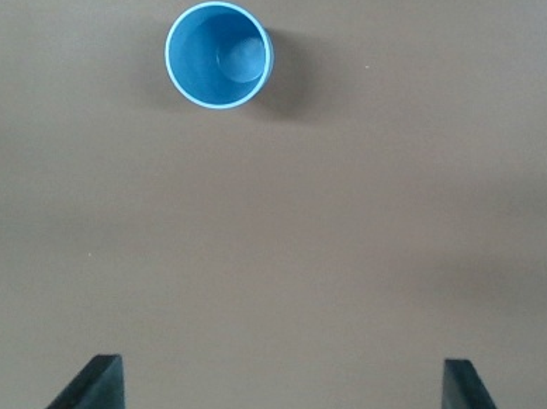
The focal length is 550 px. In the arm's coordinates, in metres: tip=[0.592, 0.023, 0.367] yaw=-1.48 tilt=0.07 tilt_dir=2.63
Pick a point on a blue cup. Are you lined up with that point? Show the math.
Blue cup: at (218, 51)
Spot straight below the gripper: (324, 168)
Offset right in the image ≈ -0.096 m
Offset up in the image ≈ 0.113 m
Image right, in the arm's axes = (cos(yaw), sin(yaw)) = (cos(-1.48), sin(-1.48)) = (0.091, -0.996)
Image up, in the arm's axes = (-sin(yaw), cos(yaw)) = (0.996, 0.091)
Move = offset right × image right + offset up × image up = -0.096 × (0.091, -0.996) + 0.113 × (0.996, 0.091) = (0.104, 0.106) m
Goal = tip + move = (0.592, 0.023) + (0.104, 0.106) = (0.696, 0.129) m
Length of the move = √(0.104² + 0.106²) = 0.148 m
Lined up (within 0.02 m)? 0.148 ≥ 0.02, so no
